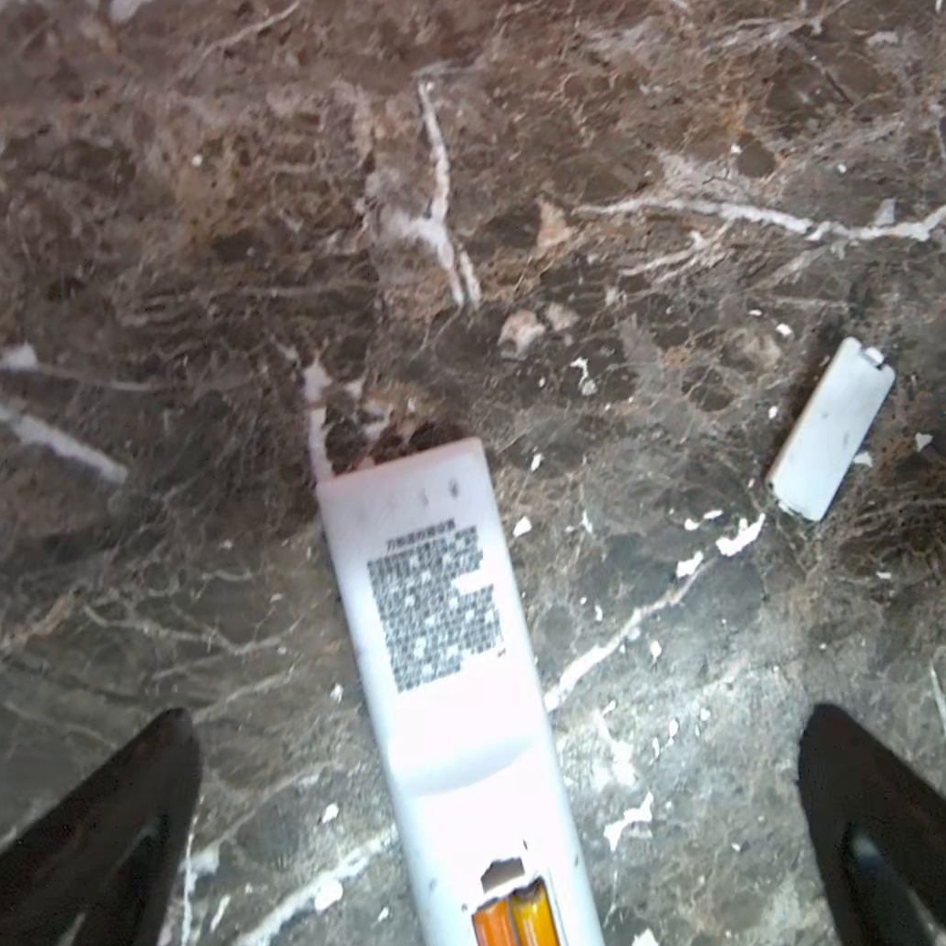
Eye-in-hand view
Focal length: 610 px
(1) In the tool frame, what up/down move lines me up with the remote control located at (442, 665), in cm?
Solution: It's 5.3 centimeters down.
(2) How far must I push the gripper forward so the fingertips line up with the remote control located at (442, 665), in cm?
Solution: I'd say 5.9 centimeters.
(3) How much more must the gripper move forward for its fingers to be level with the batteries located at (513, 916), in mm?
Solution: 28 millimeters along the approach axis.
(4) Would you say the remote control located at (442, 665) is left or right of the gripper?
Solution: I'm going with left.
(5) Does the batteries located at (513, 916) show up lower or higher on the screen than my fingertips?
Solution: The batteries located at (513, 916) is lower in the picture.
